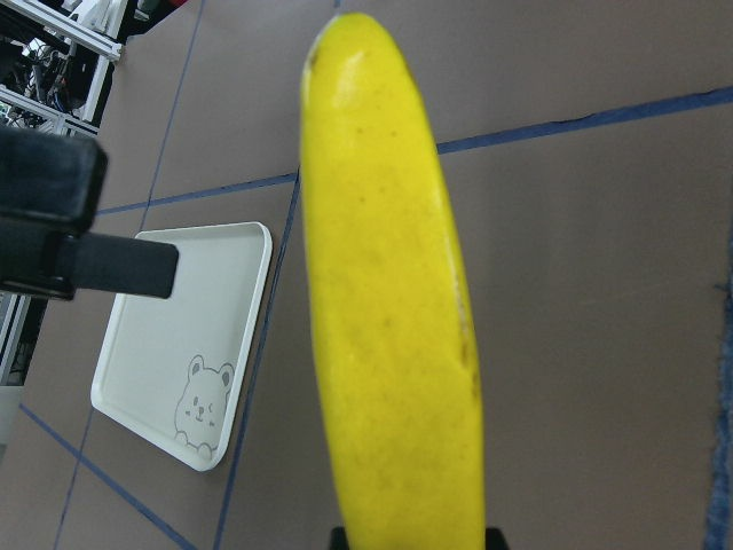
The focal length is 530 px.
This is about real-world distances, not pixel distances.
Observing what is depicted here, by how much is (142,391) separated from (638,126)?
2.109 ft

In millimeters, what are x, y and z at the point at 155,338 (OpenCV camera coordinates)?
(-286, 88, 711)

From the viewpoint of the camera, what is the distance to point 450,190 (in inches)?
16.38

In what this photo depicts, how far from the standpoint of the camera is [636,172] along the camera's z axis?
1.044 feet

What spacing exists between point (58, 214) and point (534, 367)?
27.2 cm

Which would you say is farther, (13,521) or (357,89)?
(13,521)

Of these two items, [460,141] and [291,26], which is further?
[291,26]

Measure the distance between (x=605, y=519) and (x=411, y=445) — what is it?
23.9cm

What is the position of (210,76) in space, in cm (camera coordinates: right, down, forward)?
(-24.1, -30.1, 80.8)

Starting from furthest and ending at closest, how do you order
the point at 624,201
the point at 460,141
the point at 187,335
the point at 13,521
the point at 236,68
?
the point at 13,521 → the point at 236,68 → the point at 187,335 → the point at 460,141 → the point at 624,201

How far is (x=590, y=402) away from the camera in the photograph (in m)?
0.30

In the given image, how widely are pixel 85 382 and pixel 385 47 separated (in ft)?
2.90

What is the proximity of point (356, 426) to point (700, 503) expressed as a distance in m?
0.24

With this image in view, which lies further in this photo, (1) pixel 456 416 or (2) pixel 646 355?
(2) pixel 646 355

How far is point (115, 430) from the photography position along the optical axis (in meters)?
0.73

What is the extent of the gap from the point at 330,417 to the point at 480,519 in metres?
0.04

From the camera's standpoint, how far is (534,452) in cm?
31.8

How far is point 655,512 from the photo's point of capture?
0.877ft

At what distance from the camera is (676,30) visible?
322 millimetres

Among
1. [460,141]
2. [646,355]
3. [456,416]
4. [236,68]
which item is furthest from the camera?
[236,68]

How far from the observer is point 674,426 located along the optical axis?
272 mm

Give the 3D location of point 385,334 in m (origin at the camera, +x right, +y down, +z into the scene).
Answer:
(0.003, 0.012, 0.102)

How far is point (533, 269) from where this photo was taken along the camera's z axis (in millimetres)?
349
